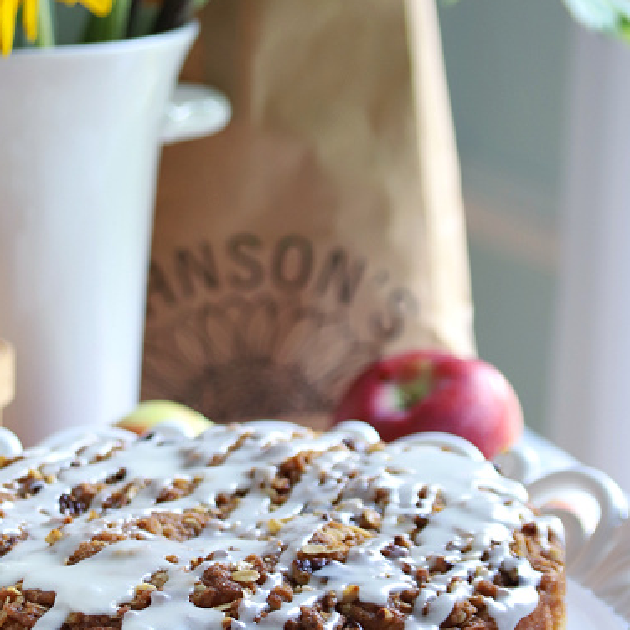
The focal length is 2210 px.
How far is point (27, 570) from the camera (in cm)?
69.8
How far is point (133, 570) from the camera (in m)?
0.691
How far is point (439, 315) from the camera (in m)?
1.124
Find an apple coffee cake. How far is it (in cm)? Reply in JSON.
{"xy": [210, 577], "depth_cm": 68.7}
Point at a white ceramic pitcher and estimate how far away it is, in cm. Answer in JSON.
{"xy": [69, 208], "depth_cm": 94.1}
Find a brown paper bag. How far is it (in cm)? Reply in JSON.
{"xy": [310, 196], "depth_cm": 112.2}
